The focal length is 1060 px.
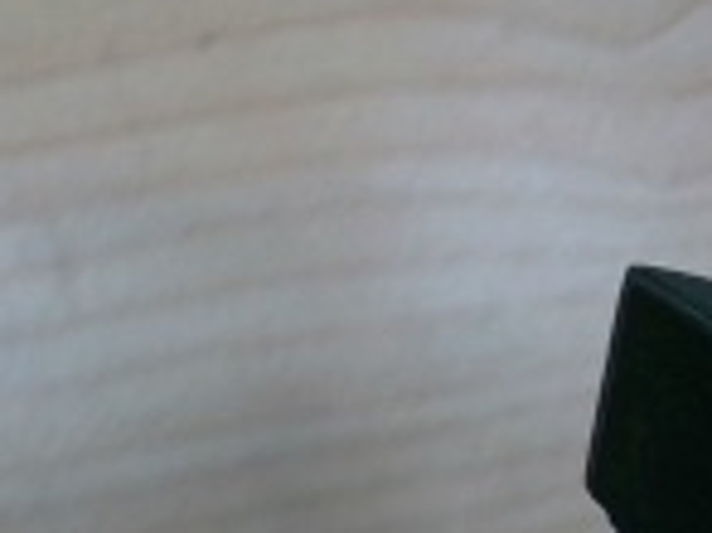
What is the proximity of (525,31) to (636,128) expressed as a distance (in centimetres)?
2.3

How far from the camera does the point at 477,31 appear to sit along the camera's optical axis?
0.17 metres

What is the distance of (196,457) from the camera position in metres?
0.13

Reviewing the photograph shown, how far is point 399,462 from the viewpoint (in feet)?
0.45

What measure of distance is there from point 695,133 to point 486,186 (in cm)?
3.5

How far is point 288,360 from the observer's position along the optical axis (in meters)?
0.14

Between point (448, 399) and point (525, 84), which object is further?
point (525, 84)

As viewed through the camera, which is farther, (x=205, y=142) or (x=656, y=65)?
(x=656, y=65)

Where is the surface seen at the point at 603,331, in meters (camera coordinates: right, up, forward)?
(0.032, -0.009, 0.153)

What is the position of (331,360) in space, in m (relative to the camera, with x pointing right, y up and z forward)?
(-0.004, -0.012, 0.140)

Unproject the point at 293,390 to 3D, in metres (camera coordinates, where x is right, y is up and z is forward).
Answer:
(-0.009, -0.016, 0.137)

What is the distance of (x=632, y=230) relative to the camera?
161 millimetres

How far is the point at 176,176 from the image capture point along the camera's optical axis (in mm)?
147

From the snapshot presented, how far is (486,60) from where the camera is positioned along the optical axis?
16.9 centimetres

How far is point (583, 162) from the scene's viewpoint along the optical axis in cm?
16.5

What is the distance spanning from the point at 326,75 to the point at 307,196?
0.85 inches

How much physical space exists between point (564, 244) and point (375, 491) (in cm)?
4.7

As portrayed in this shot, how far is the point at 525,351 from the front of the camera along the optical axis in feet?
0.49

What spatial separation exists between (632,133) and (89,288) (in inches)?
3.35
